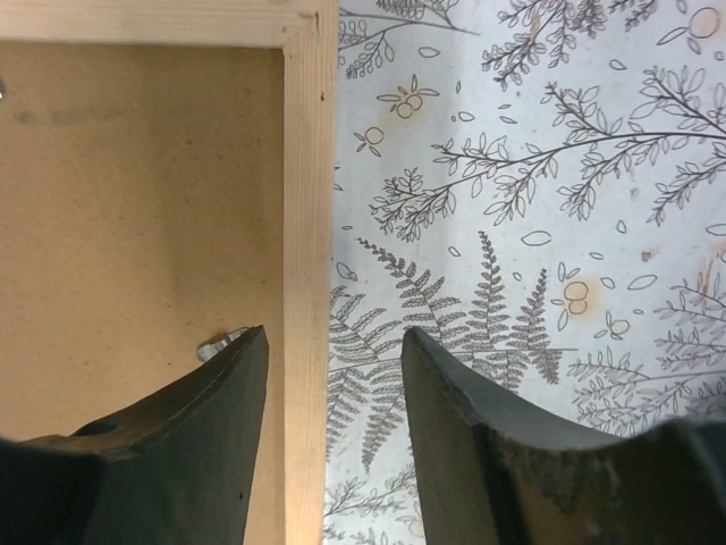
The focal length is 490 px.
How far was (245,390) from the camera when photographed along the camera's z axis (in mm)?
112

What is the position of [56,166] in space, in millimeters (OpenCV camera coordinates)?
(-102, -35, 157)

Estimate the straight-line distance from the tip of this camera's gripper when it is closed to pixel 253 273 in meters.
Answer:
0.042

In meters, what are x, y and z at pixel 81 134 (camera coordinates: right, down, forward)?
(-0.091, -0.045, 0.154)

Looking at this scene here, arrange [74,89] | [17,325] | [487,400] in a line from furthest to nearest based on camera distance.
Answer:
[17,325], [74,89], [487,400]

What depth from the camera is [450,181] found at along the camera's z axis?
171 mm

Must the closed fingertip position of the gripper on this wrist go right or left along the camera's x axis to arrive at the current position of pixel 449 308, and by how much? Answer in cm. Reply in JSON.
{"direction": "right", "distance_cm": 4.2}

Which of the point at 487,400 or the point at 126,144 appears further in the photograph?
the point at 126,144

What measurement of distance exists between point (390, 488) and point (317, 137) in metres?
0.150

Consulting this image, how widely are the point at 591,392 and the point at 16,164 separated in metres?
0.229

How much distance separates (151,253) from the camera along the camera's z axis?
16.8cm

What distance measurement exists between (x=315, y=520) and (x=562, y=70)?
198 millimetres

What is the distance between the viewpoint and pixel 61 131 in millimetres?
153

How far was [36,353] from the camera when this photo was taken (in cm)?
17.7

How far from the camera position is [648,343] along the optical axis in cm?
19.6

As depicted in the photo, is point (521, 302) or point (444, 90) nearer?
point (444, 90)

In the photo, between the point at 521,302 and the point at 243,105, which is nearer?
the point at 243,105

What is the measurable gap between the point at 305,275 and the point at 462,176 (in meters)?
0.064

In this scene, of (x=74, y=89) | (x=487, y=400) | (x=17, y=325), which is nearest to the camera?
(x=487, y=400)

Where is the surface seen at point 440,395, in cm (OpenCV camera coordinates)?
(1.5, 2.3, 9.3)

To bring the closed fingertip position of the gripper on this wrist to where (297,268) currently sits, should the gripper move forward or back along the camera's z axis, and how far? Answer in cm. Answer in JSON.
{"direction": "forward", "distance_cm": 2.2}

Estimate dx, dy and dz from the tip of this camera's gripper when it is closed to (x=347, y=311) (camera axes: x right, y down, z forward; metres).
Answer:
(0.003, -0.005, 0.036)

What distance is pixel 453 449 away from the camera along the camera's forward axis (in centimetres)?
8.3

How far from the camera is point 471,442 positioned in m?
0.072

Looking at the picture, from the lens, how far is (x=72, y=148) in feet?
0.509
